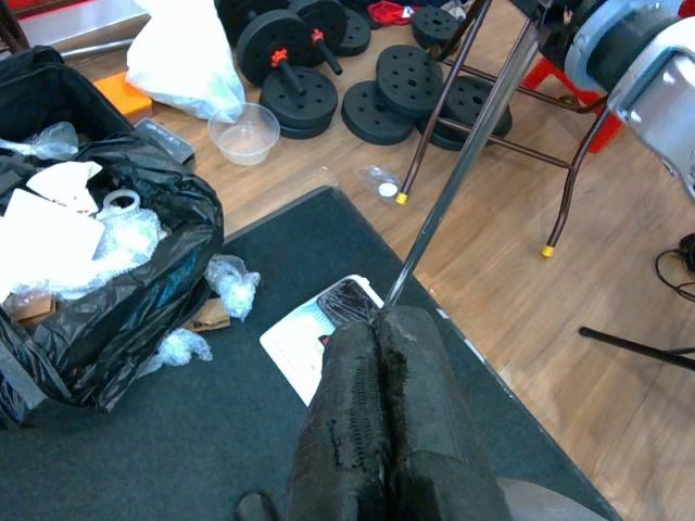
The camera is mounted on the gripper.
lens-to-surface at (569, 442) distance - 928 mm
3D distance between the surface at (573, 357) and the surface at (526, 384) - 149 mm
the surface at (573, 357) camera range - 1016 mm
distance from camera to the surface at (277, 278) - 914 mm
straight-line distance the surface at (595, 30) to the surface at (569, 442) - 900 mm
